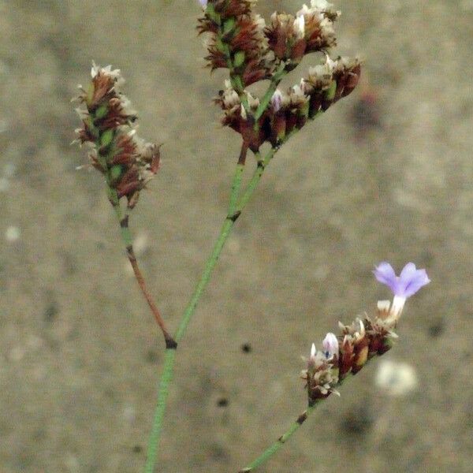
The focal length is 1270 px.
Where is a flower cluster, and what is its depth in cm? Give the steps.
Pixel: (362, 335)
Edge pixels: (308, 400), (418, 270)
Size in pixels = √((418 - 308)² + (400 - 270)²) = 170 px
Physical size ≈ 2.3 cm
Depth = focal length · physical size / size in pixels = 1270 · 2.3 / 170 = 17.2 cm
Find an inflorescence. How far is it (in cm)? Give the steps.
Pixel: (115, 136)
Edge pixels: (93, 65), (135, 202)
Size in pixels = √((135 - 93)² + (202 - 65)²) = 143 px
Physical size ≈ 1.8 cm
Depth = focal length · physical size / size in pixels = 1270 · 1.8 / 143 = 16.0 cm
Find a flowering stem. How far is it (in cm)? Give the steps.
Pixel: (199, 293)
Edge pixels: (144, 471), (272, 149)
Size in pixels = √((272 - 144)² + (471 - 149)²) = 347 px
Physical size ≈ 4.4 cm
Depth = focal length · physical size / size in pixels = 1270 · 4.4 / 347 = 16.1 cm
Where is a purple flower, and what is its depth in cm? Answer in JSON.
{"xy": [403, 280], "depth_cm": 17.5}
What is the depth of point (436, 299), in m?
0.261
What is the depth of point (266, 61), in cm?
16.2
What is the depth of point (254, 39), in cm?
15.9
